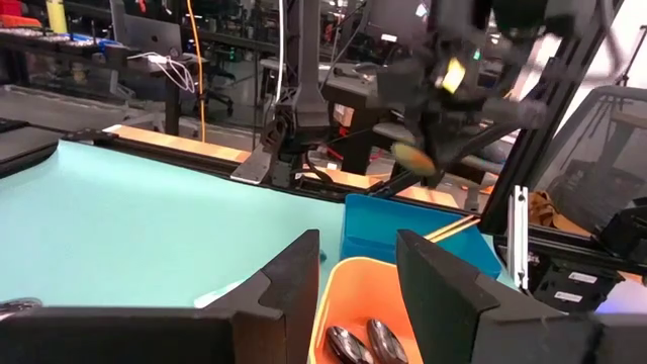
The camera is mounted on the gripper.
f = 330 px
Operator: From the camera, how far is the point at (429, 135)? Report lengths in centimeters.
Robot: 32.3
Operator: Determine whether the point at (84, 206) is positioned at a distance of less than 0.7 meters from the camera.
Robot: yep
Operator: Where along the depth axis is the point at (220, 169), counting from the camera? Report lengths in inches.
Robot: 22.2
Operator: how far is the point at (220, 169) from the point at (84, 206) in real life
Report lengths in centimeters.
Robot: 20.3
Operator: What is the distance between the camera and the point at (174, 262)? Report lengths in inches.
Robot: 14.4
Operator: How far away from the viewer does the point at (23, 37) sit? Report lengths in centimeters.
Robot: 159.8
